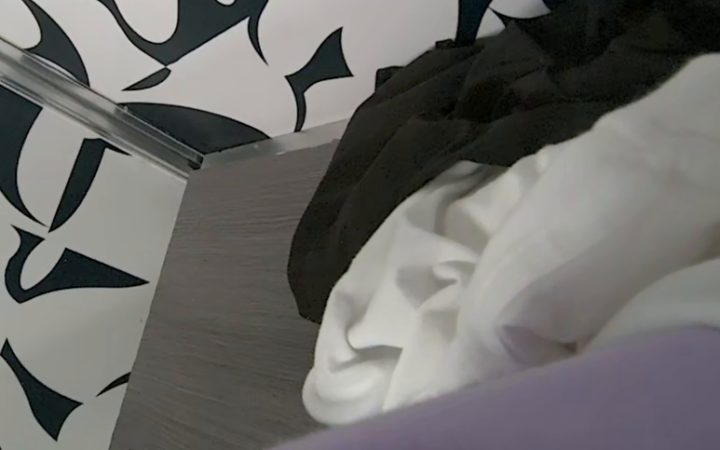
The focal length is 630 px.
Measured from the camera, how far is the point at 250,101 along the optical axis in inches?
23.55

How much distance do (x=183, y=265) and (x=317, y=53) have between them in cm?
27.2

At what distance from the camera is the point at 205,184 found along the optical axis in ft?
2.217

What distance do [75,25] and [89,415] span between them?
0.403 m

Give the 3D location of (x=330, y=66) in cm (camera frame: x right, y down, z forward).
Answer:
(-2.8, -12.4, 51.6)

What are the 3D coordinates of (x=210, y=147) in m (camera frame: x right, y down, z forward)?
(-0.184, -0.088, 0.735)

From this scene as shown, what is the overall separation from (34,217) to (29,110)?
0.369 ft

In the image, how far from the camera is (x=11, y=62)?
23.37 inches

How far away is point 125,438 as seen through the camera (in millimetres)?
611

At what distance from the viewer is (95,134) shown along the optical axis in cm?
68.7

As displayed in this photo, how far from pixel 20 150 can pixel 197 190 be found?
200 millimetres

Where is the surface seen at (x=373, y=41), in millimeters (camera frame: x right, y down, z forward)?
(7, -130, 473)

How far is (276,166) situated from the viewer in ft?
1.970

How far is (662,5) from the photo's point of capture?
0.327 metres

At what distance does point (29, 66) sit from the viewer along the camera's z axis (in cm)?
61.1

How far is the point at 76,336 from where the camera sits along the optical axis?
26.35 inches
